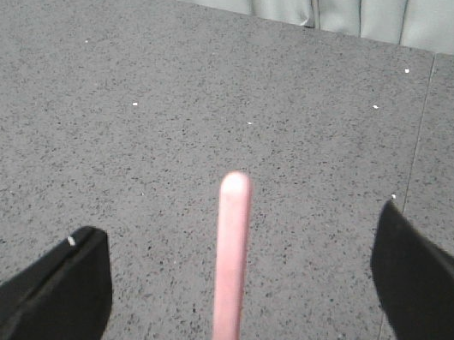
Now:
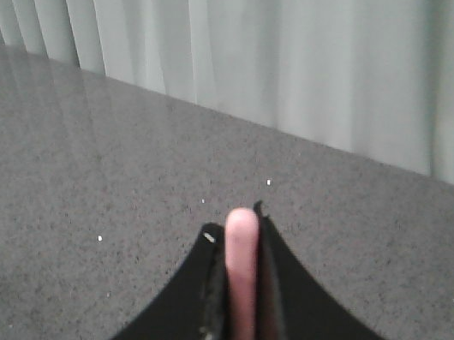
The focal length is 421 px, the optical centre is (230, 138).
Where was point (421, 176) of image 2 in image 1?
[241, 16]
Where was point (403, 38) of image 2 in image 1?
out of view
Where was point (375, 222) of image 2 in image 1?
[190, 65]
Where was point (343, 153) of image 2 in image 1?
[169, 2]
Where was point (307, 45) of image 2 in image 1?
out of view
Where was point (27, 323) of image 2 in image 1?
out of view
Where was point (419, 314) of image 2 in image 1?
[215, 141]
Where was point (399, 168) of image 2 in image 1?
[223, 10]
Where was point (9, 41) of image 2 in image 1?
out of view
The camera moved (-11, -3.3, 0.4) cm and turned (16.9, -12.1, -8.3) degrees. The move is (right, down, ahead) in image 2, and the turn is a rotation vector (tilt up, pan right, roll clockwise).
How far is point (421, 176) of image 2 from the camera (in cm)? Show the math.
Same point in image 1: (241, 16)
Lens distortion: small
Corrected for the turn = (241, 16) rotated by (-16.9, 12.1, 8.3) degrees = (339, 151)
Parallax in x = 339 − 421 = -82 px
Pixels from centre = 339 − 230 = 109 px
Depth = (focal length × move right − pixels from centre × move ahead) ÷ parallax = (421 × (-11) − 109 × 0.4) ÷ (-82) = (-4631 − 43.6) ÷ (-82) = -4674.6 ÷ (-82) = 57.0 cm
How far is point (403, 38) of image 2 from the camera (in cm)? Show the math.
Same point in image 1: out of view, so can't triangulate
Depth ≈ 52.8 cm
